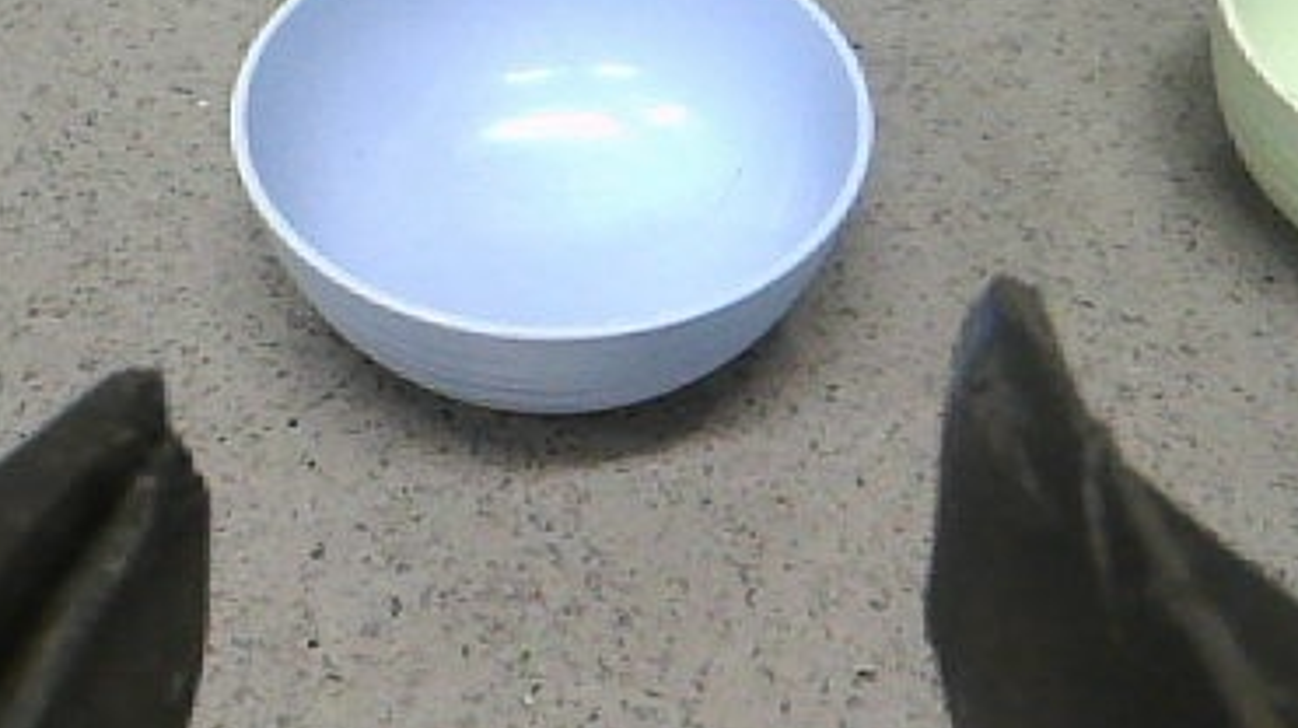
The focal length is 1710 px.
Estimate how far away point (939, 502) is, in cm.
11.8
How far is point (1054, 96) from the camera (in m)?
0.448
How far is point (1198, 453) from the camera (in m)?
0.364
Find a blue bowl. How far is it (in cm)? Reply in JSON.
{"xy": [558, 145], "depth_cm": 41.0}
